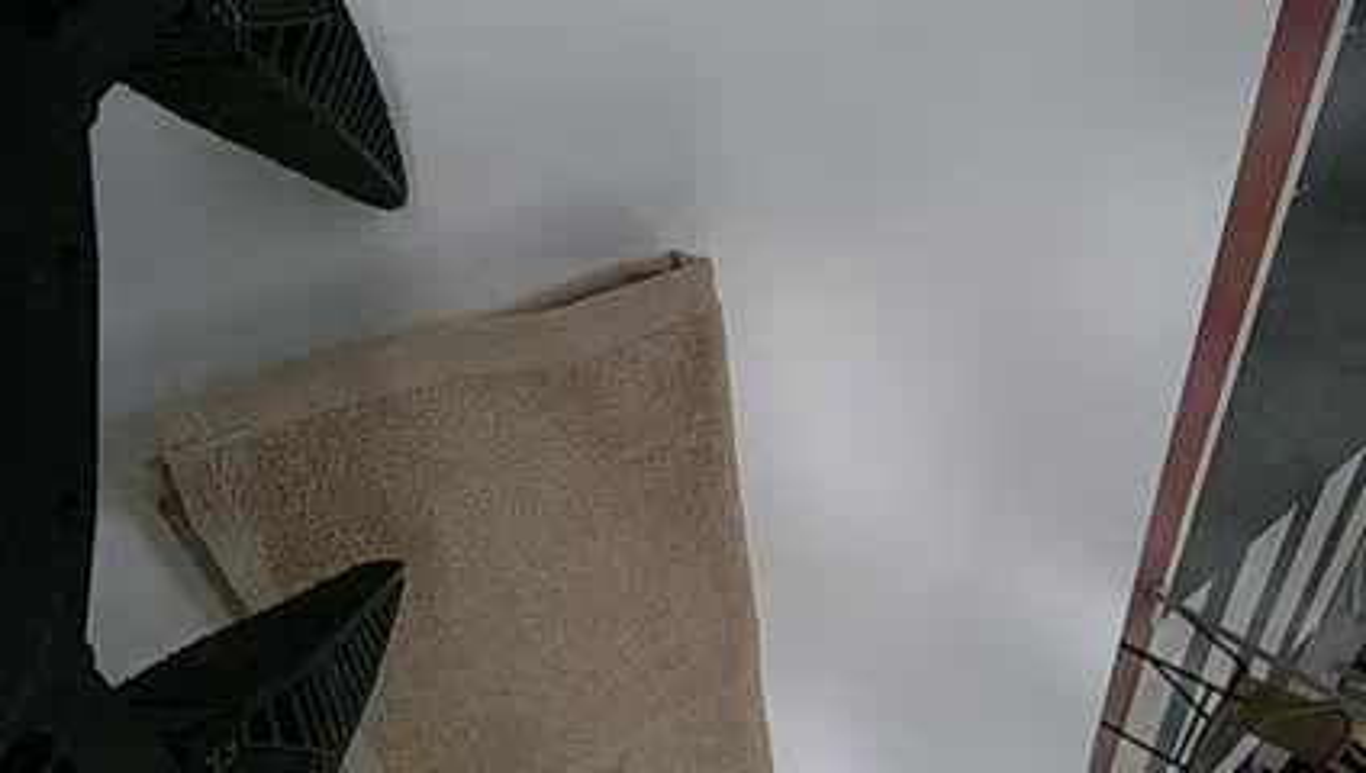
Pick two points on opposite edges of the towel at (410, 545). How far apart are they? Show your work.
Actual size ≈ 17.5 cm
Edges: (199, 569), (741, 509)
Size in the image = √((741 − 199)² + (569 − 509)²) = 545 px
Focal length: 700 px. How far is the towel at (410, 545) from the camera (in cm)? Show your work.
Depth = focal length × actual size / size in the image = 700 × 17.5 / 545 = 22.5 cm
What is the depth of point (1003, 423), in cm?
38.2
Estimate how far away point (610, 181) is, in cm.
21.0
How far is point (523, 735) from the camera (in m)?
0.265
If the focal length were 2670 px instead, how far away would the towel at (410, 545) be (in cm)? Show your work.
Depth = focal length × actual size / size in the image = 2670 × 17.5 / 545 = 85.7 cm
